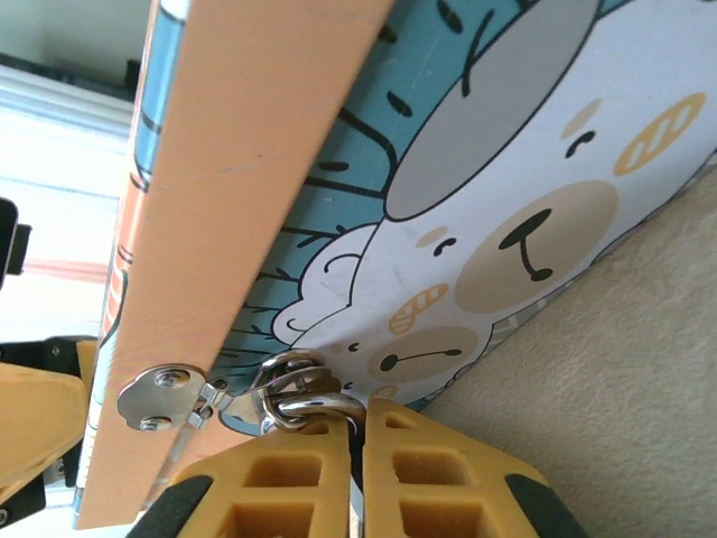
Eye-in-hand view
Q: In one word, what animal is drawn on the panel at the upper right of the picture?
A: Bear
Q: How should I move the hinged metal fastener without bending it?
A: Swing it gently about its hinge.
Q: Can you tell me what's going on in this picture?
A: A yellow gripper reaches toward the metal loops of a latch on a box decorated with cartoon bears, resting on a beige-grey surface.
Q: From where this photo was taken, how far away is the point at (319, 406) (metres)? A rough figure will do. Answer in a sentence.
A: The distance between the lens and the point at (319, 406) is 0.08 m.
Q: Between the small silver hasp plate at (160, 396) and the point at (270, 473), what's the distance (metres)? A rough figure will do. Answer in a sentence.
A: The real-world distance between the small silver hasp plate at (160, 396) and the point at (270, 473) is approximately 0.02 m.
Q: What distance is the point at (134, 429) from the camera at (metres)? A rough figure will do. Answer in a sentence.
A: The picture puts the point at (134, 429) at a depth of 0.08 m.
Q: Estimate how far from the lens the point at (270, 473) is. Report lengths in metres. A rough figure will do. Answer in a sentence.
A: Along the camera's viewing axis, the point at (270, 473) is 0.07 m out.
